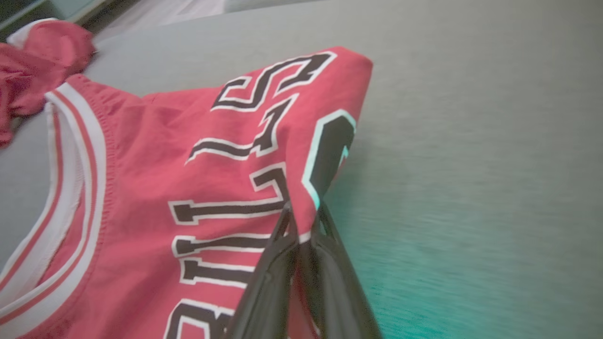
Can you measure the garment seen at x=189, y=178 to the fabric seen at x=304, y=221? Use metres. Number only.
0.066

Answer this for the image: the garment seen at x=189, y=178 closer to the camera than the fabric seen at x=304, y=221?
no

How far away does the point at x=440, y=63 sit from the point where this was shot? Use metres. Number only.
0.167

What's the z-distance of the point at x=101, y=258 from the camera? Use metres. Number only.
0.120

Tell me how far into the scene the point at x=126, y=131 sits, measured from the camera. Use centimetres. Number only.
13.9

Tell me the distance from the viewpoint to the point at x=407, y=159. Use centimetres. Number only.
13.4

